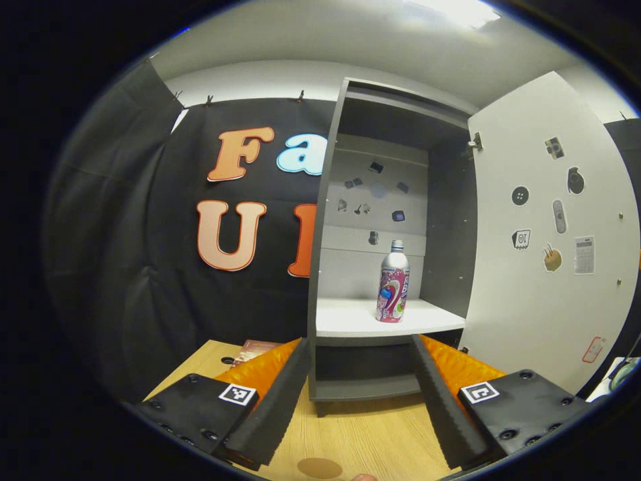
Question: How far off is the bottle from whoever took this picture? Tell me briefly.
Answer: It's roughly 39.6 centimeters from the lens.

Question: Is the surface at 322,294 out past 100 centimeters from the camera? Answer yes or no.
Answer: no

